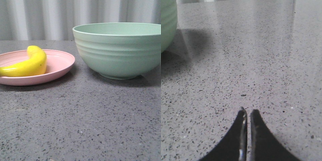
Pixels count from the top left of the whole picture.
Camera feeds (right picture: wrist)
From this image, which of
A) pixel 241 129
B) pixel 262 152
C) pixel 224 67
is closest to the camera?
pixel 262 152

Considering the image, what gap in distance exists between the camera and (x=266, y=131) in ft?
0.28

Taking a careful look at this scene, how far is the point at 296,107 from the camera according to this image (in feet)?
0.57

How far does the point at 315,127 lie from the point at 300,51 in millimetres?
145

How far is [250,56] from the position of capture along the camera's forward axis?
0.869ft

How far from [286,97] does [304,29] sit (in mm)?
208

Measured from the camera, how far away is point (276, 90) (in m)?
0.20

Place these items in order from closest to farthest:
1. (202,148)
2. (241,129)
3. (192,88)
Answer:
(241,129), (202,148), (192,88)

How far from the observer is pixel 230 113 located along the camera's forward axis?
6.92 inches

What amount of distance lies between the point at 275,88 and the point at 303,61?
0.240 ft

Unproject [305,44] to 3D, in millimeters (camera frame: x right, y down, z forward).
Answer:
(112, -63, 283)

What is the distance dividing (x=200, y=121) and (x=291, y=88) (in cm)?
11.2

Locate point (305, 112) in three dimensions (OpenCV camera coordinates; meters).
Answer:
(0.066, 0.033, 0.168)

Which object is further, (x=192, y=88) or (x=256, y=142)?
(x=192, y=88)

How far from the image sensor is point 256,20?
395 millimetres

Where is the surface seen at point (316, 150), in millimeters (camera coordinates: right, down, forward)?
(62, 58, 137)

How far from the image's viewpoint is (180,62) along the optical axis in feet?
0.87

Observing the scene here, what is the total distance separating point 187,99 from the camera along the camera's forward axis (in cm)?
19.9

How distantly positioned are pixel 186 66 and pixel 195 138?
13.2cm

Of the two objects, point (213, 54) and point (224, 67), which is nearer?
point (224, 67)

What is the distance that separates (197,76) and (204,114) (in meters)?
0.07

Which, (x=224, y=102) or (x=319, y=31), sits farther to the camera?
(x=319, y=31)

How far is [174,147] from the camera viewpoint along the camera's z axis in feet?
0.49
